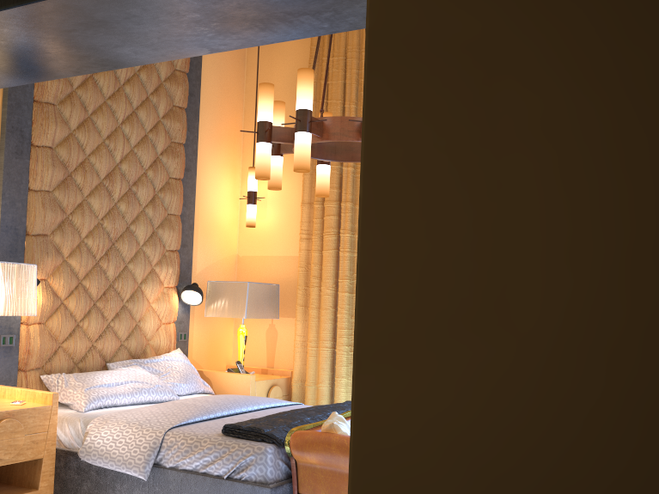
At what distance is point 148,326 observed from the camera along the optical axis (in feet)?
19.2

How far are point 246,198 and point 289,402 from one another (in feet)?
6.95

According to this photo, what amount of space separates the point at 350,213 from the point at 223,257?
4.34 feet

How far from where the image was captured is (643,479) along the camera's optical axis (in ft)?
2.72

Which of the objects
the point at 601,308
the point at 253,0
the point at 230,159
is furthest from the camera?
the point at 230,159

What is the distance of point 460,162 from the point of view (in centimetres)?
97

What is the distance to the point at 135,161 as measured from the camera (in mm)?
5731

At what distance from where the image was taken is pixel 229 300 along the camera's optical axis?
6.17 m

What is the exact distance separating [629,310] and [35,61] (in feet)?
8.23

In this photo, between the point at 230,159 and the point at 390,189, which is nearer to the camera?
the point at 390,189

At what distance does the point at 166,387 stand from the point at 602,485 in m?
4.71

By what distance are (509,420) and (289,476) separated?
3.27 meters

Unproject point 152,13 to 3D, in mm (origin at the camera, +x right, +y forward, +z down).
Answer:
(-528, 2286, -696)

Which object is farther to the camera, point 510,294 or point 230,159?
point 230,159

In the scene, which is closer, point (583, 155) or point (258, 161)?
point (583, 155)

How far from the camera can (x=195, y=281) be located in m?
6.49

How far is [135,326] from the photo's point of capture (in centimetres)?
576

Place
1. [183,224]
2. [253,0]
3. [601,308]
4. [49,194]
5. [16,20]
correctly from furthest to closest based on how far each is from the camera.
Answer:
[183,224] > [49,194] > [16,20] > [253,0] > [601,308]

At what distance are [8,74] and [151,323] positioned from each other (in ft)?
10.4

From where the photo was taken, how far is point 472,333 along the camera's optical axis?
94 centimetres

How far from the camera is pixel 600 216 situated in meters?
0.88

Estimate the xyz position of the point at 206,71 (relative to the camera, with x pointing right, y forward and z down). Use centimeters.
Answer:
(-107, 665, -152)

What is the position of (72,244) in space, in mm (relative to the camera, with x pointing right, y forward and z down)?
(-1762, 5189, -17)
